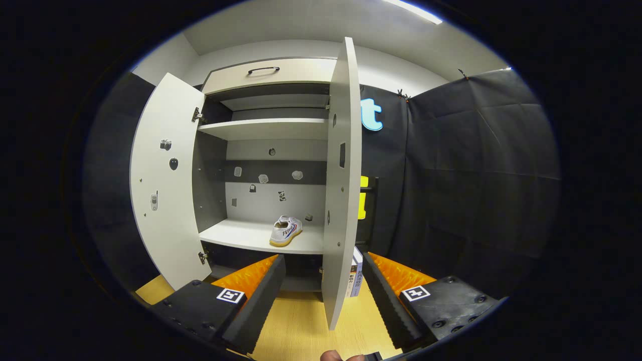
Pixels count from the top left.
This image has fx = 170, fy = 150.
(1) What is the distance between the camera and the spot at pixel [416, 170] in centimetres? Tell me briefly.
Solution: 99.9 cm from the camera.
(2) In terms of distance to the camera, which is greater: the spot at pixel [265, 94] or the spot at pixel [302, 218]? Answer in a sentence.
Solution: The spot at pixel [302, 218], it's more distant.
(3) Depth of the spot at pixel [256, 287] from the viewer in centimetres? Tell me briefly.
Solution: Approximately 8.3 cm.
(4) Estimate the distance between the camera and the spot at pixel [316, 263]. (in centimetres) Tell me briefly.
Solution: Somewhere near 66.0 cm.
(5) What's the range from the camera to the spot at pixel [301, 235] in centimetres? Tell me briefly.
Solution: Looks like 59.9 cm.
(6) please estimate depth for the spot at pixel [235, 107]
(in centimetres) Answer in a sentence.
Solution: That's 60.7 cm.
(7) Roughly how far is the spot at pixel [416, 170] from the spot at pixel [316, 263] in the actual scene in centimetres? Tell me briefly.
Solution: roughly 93.1 cm
(8) How far from the spot at pixel [265, 94] is the spot at pixel [235, 107] in centimetres? Answer in a sentence.
Solution: It comes to 23.0 cm.
